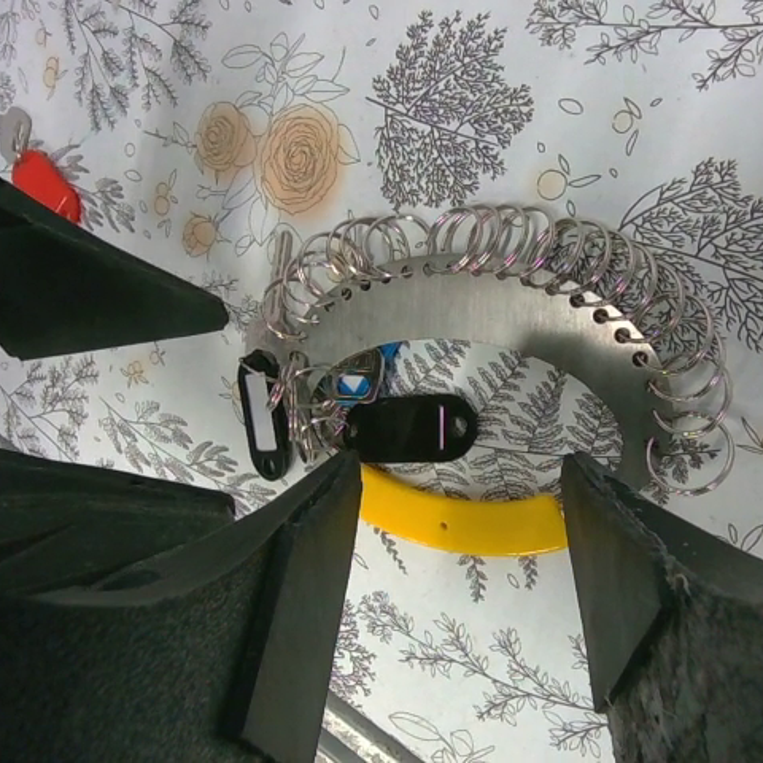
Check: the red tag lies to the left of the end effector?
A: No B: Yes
B
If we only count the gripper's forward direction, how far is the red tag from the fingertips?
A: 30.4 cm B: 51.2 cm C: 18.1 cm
C
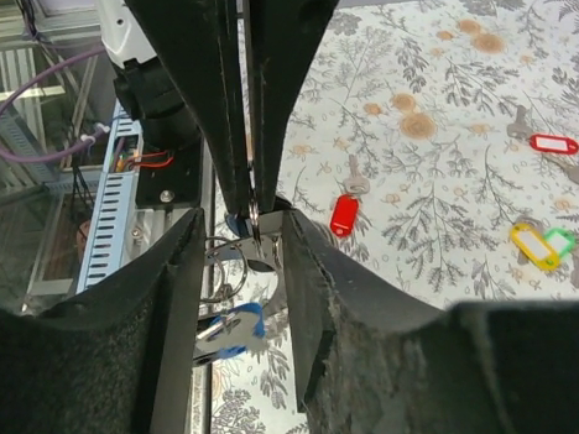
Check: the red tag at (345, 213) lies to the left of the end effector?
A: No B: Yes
A
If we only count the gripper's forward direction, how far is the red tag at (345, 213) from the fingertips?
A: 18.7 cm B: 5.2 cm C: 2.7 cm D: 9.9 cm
A
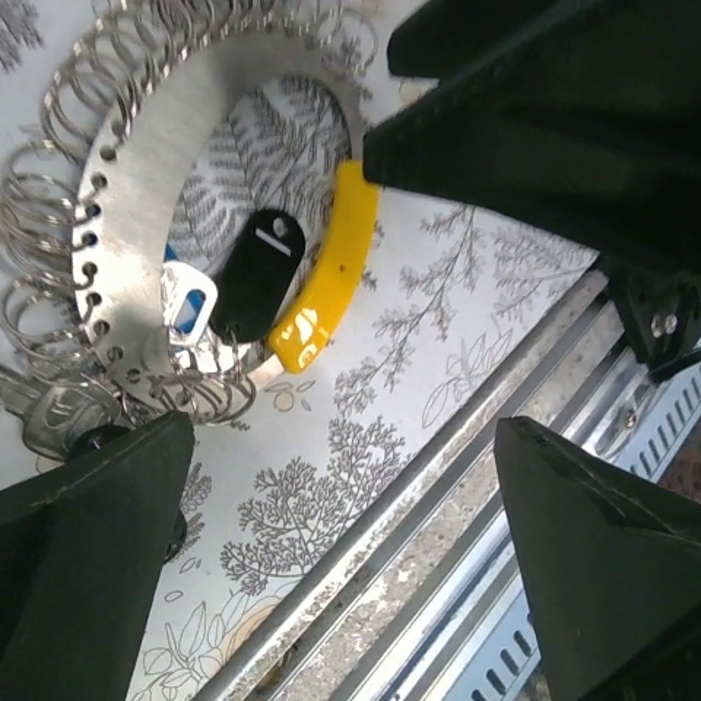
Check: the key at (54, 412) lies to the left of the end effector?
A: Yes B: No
A
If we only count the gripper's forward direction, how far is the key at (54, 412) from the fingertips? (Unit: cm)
0.9 cm
